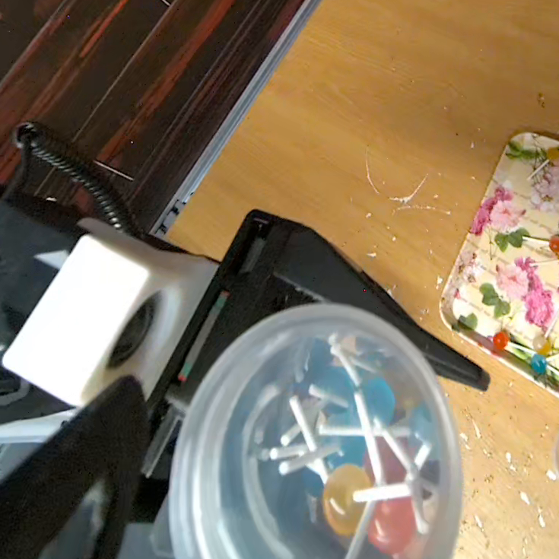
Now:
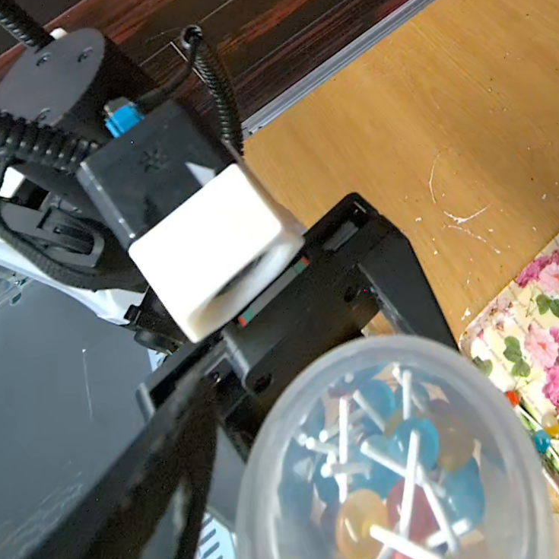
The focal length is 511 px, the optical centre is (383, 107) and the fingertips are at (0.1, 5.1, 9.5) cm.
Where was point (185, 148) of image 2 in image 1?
[29, 243]
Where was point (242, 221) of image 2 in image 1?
[111, 284]
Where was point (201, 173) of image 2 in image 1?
[53, 259]
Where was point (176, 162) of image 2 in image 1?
[25, 259]
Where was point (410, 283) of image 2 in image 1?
[327, 268]
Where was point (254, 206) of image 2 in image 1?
[118, 264]
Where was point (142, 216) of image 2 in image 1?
[5, 325]
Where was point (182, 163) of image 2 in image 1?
[30, 258]
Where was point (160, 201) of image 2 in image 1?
[20, 304]
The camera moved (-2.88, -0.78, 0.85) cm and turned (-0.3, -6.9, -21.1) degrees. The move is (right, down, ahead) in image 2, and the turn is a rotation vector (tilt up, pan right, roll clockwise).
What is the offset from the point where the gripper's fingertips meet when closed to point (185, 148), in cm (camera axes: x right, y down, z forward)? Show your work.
Same point in image 1: (29, 243)
Lens distortion: small
Corrected for the turn = (29, 243) rotated by (0.3, 6.9, 21.1) degrees = (91, 115)
Shift in x = 91 - 185 = -94 px
Pixels from centre = 91 - 383 = -292 px
Depth = (focal length * move right - pixels from centre * move ahead) / shift = (511 * (-2.88) - (-292) * 0.85) / (-94) = (-1471.68 - (-248.2)) / (-94) = -1223.48 / (-94) = 13.0 cm
Right of the camera = (x - centre x) * depth / focal length = (185 - 383) * 13.0 / 511 = -5.0 cm
Down from the camera = (y - centre y) * depth / focal length = (148 - 107) * 13.0 / 511 = 1.0 cm
Offset = (right, down, depth) - fingertips = (-5.0, 1.0, 13.0) - (0.1, 5.1, 9.5) = (-5.1, -4.1, 3.5) cm
Between the fingers? no
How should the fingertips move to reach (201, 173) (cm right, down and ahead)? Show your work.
Same point in image 1: (53, 259)
Lens distortion: small
Corrected for the turn = (53, 259) rotated by (0.3, 6.9, 21.1) degrees = (105, 137)
Shift in x = 105 - 201 = -96 px
Pixels from centre = 105 - 383 = -278 px
Depth = (focal length * move right - pixels from centre * move ahead) / shift = (511 * (-2.88) - (-278) * 0.85) / (-96) = (-1471.68 - (-236.3)) / (-96) = -1235.38 / (-96) = 12.9 cm
Right of the camera ~ -4.6 cm
Down from the camera ~ 1.5 cm
Offset = (right, down, depth) - fingertips = (-4.6, 1.5, 12.9) - (0.1, 5.1, 9.5) = (-4.7, -3.6, 3.4) cm
Between the fingers? no
